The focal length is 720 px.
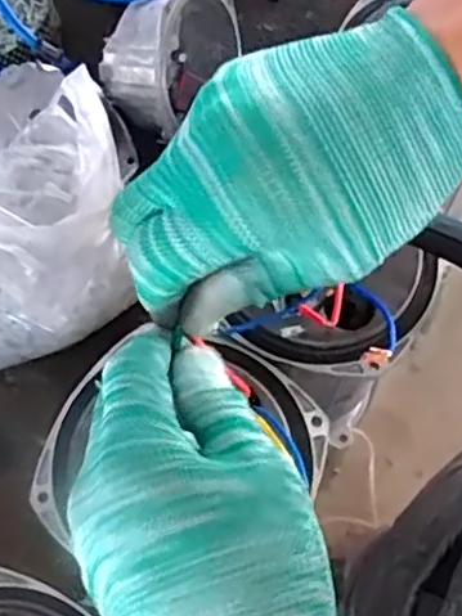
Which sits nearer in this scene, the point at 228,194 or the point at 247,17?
the point at 228,194

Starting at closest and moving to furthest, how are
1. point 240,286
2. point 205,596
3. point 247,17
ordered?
point 205,596
point 240,286
point 247,17

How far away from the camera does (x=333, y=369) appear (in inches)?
15.06

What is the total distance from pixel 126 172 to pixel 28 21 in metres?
0.218

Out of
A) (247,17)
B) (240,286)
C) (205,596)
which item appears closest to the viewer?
(205,596)

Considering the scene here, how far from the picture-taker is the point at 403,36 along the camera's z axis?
25.1 cm

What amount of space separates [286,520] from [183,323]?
3.46 inches

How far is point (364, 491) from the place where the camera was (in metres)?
1.367

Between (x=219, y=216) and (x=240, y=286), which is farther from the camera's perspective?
(x=240, y=286)

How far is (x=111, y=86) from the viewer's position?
0.640 meters

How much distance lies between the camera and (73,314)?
1.798ft

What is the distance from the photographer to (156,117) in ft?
2.077

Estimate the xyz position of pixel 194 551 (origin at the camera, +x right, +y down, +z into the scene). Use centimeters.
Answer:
(-1.1, 7.5, 22.2)

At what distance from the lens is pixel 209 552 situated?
0.222 m

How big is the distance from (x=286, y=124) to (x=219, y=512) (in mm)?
126

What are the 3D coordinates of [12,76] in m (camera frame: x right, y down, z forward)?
(-0.200, -0.211, 0.657)

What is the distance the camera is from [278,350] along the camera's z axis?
386mm

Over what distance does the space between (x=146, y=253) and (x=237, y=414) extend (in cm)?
6.8

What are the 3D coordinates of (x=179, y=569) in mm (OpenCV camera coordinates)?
(-16, 81, 222)

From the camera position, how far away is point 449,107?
243mm

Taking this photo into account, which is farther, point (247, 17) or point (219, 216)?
point (247, 17)

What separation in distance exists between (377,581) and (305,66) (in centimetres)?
30.3

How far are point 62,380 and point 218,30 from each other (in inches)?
14.35
